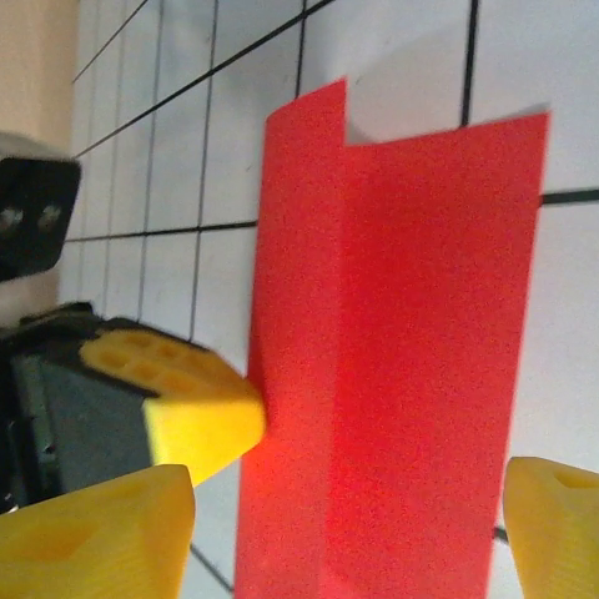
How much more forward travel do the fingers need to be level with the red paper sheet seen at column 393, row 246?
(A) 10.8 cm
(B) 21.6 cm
(A)
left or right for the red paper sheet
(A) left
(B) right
(B)
